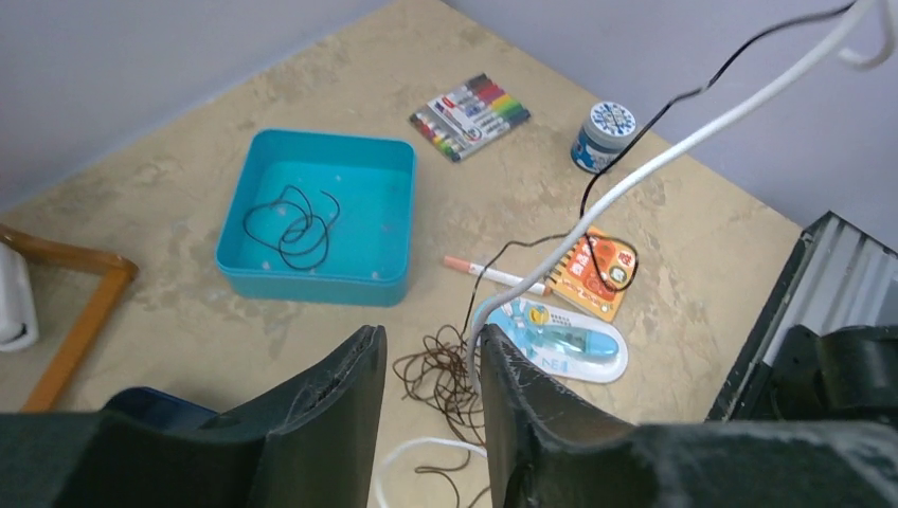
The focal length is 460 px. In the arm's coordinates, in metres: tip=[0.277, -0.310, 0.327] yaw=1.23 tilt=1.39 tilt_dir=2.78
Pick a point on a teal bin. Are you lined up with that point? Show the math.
Teal bin: pixel (316, 230)
Spot straight below the gripper: (410, 468)
Gap right in the picture ≈ -0.120 m
Gap up in the picture ≈ 0.245 m
Picture right, in the arm's axes = (cos(yaw), sin(yaw)) = (cos(1.23), sin(1.23)) = (0.334, 0.942)
Picture up, in the arm's axes = (-sin(yaw), cos(yaw)) = (-0.942, 0.334)
Move = gap right × picture right + gap up × picture up = -0.120 × (0.334, 0.942) + 0.245 × (-0.942, 0.334) = (-0.271, -0.031) m
New position = tip + move = (0.277, -0.310) + (-0.271, -0.031) = (0.006, -0.341) m
Length of the move = √((-0.271)² + (-0.031)²) = 0.273 m
Lined up (within 0.02 m)? 0.273 ≥ 0.02, so no
